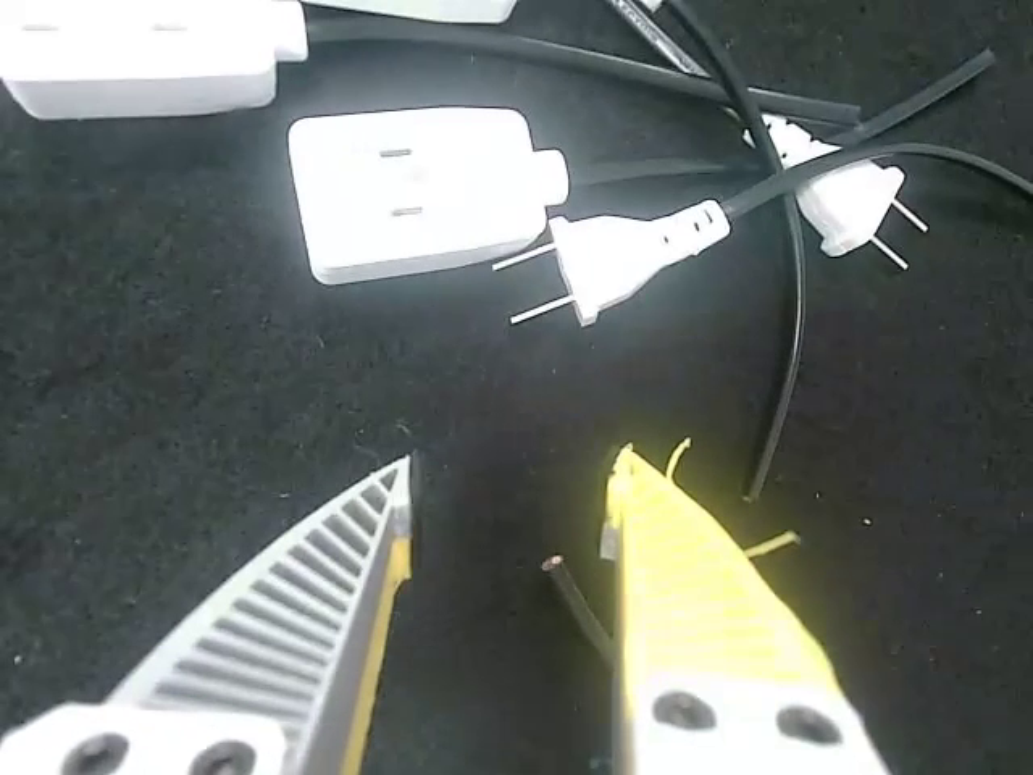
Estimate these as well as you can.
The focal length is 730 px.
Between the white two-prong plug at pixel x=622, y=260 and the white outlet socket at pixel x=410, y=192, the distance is 5 cm.
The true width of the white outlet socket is 3 cm.
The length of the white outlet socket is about 6 cm.
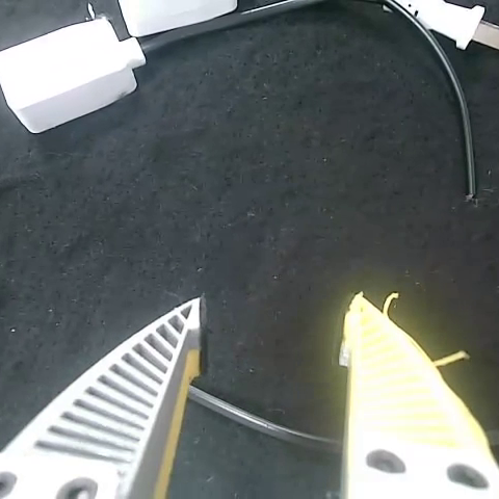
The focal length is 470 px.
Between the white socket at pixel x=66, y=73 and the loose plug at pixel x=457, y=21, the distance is 15 cm.
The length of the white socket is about 6 cm.
